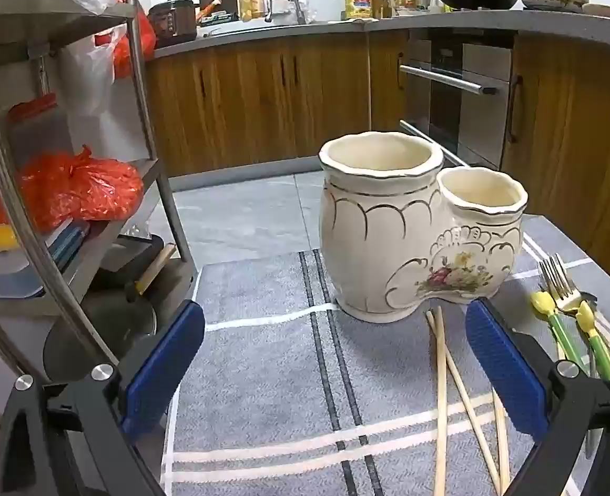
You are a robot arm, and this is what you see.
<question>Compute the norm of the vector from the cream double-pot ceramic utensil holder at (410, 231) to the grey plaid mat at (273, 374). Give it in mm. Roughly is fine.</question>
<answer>140 mm.</answer>
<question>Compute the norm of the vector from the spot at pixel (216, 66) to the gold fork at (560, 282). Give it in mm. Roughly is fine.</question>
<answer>1569 mm.</answer>
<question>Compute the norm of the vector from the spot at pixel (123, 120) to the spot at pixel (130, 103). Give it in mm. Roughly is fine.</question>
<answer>131 mm.</answer>
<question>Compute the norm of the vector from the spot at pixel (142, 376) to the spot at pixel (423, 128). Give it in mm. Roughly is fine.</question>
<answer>1118 mm.</answer>
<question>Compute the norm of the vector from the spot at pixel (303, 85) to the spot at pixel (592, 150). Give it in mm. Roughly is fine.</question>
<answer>1355 mm.</answer>
